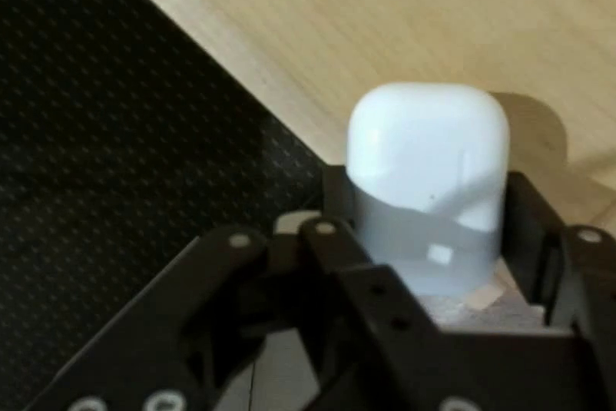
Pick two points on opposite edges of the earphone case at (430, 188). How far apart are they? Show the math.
True span ≈ 4.1 cm
Edge pixels: (351, 183), (504, 193)
Span in the image = √((504 - 351)² + (193 - 183)²) = 153 px
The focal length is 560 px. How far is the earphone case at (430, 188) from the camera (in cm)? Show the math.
Depth = focal length × true span / span in the image = 560 × 4.1 / 153 = 15.0 cm
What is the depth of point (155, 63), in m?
0.937
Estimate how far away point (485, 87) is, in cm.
18.9
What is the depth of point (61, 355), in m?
1.060
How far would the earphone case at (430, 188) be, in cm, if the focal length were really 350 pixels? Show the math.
Depth = focal length × true span / span in the image = 350 × 4.1 / 153 = 9.4 cm
